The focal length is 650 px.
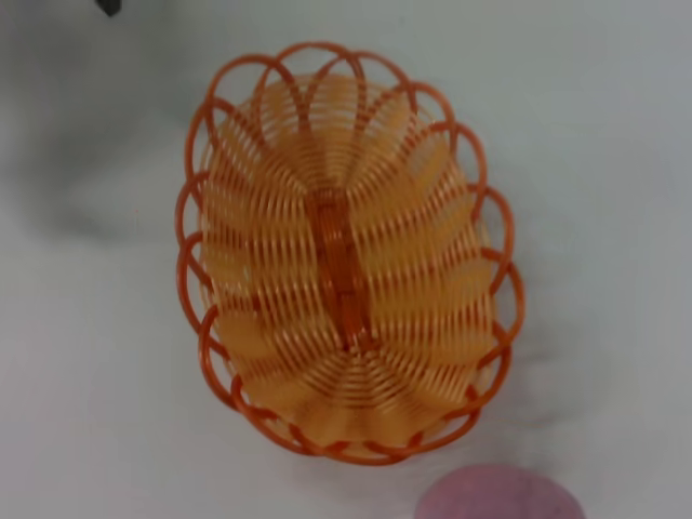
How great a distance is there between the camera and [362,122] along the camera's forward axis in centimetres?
29.3

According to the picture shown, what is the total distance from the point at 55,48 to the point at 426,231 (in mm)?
206

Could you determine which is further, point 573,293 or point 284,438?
point 573,293

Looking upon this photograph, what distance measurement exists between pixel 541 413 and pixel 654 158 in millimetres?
140

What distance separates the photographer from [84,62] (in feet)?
1.060

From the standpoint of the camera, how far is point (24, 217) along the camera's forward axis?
28.8 cm

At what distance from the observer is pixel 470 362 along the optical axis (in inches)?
9.51

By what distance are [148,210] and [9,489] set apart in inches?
4.83

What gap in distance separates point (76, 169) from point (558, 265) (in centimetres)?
22.0

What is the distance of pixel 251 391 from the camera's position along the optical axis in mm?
228

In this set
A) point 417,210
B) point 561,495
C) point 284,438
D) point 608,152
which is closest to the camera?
point 284,438

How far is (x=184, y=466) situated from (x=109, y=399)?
0.132 feet

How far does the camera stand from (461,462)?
0.255 meters

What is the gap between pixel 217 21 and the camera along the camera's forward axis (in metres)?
0.338

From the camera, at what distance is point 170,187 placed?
0.297 metres

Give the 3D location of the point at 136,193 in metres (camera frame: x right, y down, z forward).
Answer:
(-0.097, -0.031, 0.295)

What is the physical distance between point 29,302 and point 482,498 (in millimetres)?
196

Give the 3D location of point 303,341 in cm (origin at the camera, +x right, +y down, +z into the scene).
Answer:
(-2.0, 3.2, 26.1)

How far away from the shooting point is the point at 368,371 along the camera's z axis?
0.847 ft

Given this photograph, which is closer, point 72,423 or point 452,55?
point 72,423

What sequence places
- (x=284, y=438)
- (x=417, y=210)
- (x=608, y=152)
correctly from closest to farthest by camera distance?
(x=284, y=438) < (x=417, y=210) < (x=608, y=152)

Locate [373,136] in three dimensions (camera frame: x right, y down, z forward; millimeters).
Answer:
(9, -56, 293)
